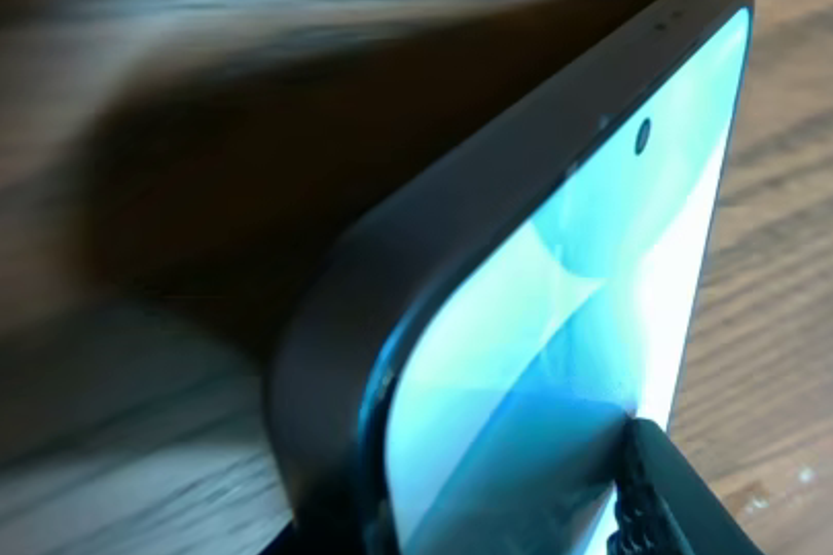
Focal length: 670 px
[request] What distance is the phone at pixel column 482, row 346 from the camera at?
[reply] Its depth is about 57 millimeters.
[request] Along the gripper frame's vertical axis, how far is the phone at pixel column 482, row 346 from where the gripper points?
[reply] Jog 37 millimeters up.
